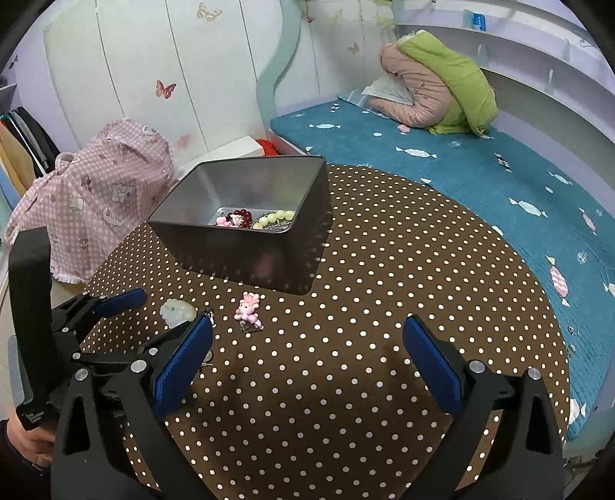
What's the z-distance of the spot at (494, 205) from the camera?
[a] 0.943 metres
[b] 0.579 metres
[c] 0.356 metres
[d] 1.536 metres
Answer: [b]
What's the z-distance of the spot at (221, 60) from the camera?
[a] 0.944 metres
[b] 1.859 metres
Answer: [a]
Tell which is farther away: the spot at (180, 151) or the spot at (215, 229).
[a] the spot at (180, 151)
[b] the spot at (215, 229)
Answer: [a]
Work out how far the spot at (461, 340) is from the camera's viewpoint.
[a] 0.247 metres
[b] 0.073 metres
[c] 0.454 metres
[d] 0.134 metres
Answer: [d]
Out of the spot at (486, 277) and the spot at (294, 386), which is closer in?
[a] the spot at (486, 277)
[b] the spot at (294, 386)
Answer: [b]
